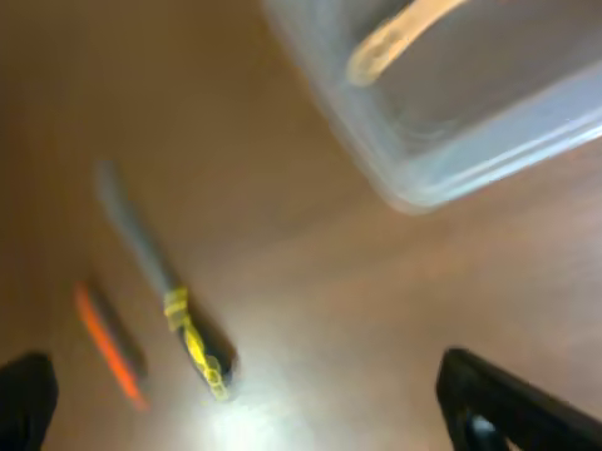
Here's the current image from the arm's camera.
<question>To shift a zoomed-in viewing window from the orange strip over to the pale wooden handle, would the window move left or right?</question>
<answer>right</answer>
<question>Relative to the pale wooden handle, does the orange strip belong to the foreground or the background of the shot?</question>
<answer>the background</answer>
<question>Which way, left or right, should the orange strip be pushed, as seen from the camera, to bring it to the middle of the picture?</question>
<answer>right</answer>
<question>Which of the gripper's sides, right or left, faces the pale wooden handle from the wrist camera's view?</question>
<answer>right</answer>
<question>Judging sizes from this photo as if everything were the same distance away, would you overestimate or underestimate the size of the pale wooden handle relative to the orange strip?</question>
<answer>overestimate</answer>
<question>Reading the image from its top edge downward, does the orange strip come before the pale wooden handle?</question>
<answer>no</answer>
